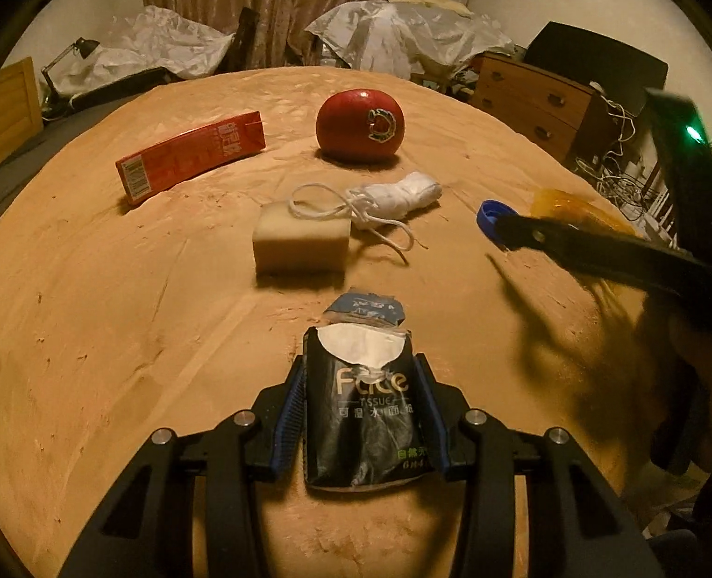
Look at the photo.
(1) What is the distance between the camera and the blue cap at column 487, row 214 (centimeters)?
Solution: About 19.4 centimeters.
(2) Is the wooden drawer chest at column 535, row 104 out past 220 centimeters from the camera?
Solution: Nope.
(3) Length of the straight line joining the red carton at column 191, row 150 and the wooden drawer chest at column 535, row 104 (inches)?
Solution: About 58.2 inches.
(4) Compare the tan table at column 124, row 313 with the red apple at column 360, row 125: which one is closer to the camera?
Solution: The tan table.
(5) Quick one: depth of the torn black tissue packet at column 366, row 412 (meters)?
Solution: About 0.091 meters.
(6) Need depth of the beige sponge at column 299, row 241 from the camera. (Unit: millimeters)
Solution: About 131 millimeters.
